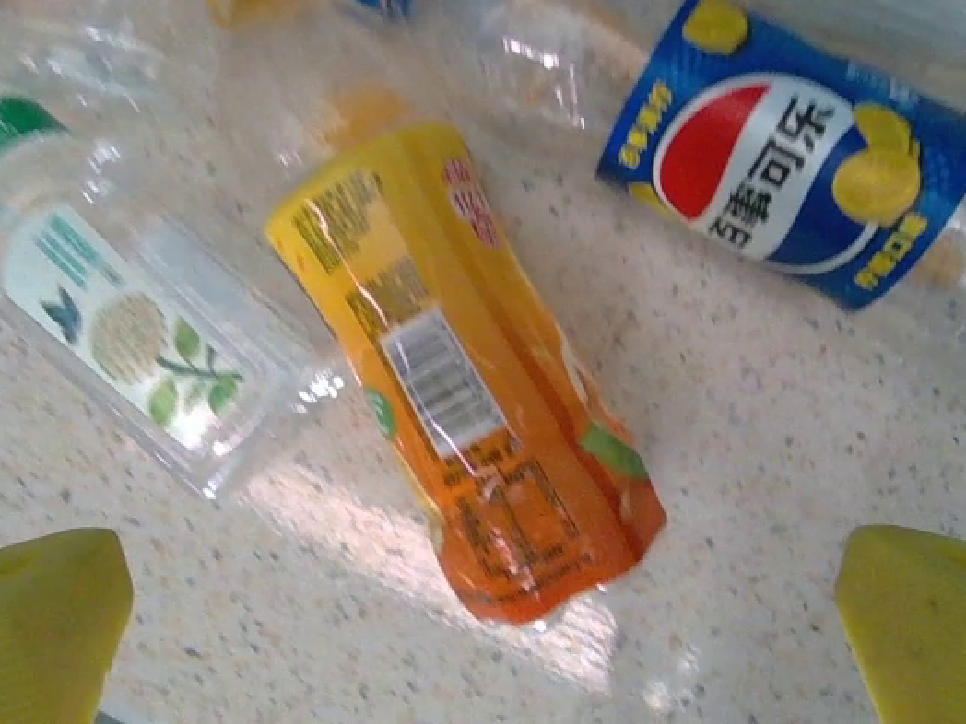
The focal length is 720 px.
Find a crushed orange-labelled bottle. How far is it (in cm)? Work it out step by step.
Location: (467, 400)
Edges: (318, 306), (492, 214)
Span in pixels = √((492 − 318)² + (306 − 214)²) = 197 px
Real span ≈ 5.2 cm
Distance from the camera = focal length × real span / span in pixels = 720 × 5.2 / 197 = 19.0 cm
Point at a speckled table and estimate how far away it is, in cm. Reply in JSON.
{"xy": [762, 474], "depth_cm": 22.3}
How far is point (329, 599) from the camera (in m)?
0.246
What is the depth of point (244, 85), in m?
0.206
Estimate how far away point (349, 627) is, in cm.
24.5
